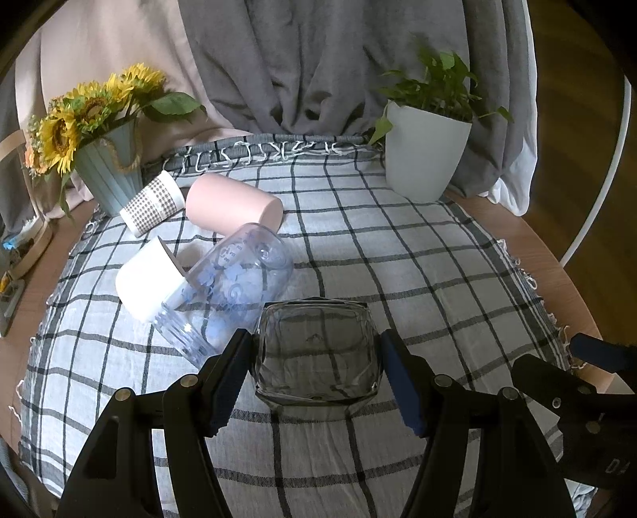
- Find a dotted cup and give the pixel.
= x=151, y=203
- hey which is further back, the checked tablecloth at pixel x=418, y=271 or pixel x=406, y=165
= pixel x=406, y=165
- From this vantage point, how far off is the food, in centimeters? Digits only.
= food not found
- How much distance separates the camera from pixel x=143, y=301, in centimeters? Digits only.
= 17.9
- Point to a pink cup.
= x=233, y=207
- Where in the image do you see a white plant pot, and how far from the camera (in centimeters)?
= x=424, y=155, 31.0cm
